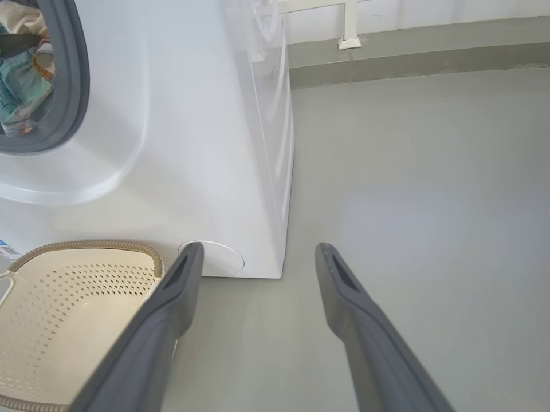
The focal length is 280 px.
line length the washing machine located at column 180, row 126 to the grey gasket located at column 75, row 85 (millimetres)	107
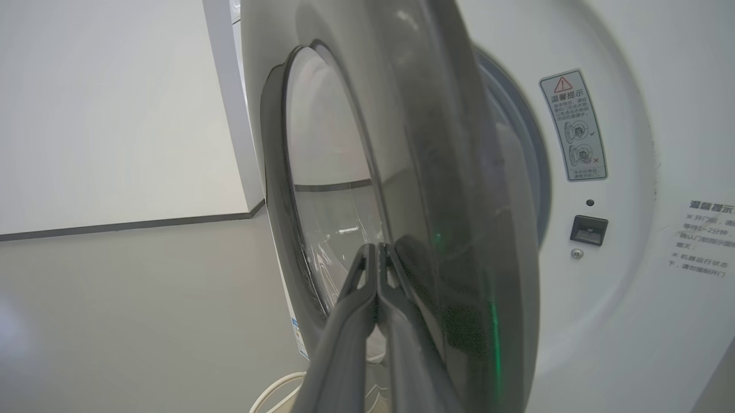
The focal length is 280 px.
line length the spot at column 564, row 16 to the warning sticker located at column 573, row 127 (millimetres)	65
